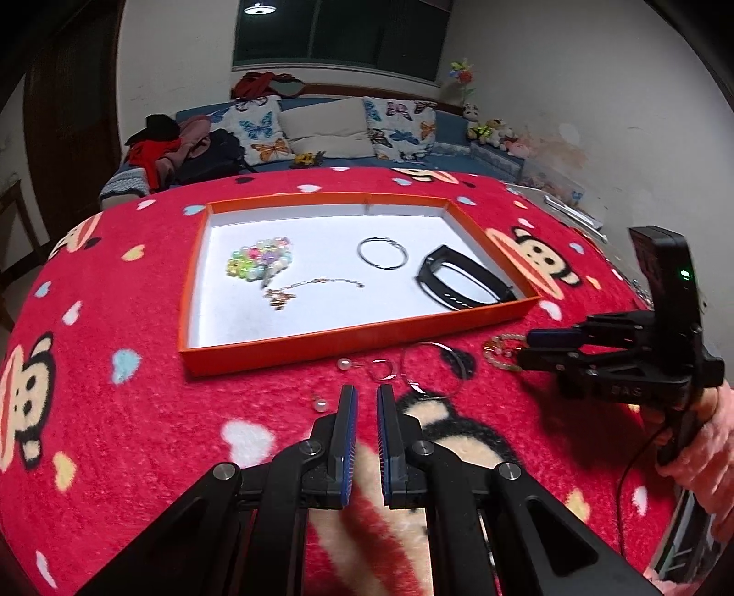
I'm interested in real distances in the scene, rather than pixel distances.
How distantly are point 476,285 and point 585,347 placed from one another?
143 millimetres

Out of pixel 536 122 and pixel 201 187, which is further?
pixel 536 122

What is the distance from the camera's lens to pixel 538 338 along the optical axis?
0.21m

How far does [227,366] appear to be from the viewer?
0.515 ft

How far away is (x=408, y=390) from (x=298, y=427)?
0.07 m

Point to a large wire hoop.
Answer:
(431, 369)

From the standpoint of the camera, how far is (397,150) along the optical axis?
163.1 centimetres

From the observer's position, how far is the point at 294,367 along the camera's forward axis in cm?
17.7

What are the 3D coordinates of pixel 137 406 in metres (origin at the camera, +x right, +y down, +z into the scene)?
(-0.152, 0.058, 0.133)

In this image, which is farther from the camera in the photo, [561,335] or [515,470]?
[561,335]

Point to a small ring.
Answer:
(383, 369)

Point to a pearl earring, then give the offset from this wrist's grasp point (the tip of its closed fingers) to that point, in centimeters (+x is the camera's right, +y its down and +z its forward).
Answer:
[344, 365], offset (-1.5, -0.5, 5.2)

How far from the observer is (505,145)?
1716 millimetres

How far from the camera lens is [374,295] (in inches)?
9.19

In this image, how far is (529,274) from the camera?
0.32m

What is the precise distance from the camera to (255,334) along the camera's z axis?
0.19 meters

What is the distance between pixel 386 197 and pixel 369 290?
0.478 feet

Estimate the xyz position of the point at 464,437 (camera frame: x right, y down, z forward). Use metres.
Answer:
(0.062, 0.076, 0.161)

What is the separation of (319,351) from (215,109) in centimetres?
178.8

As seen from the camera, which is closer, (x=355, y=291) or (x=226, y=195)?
(x=355, y=291)
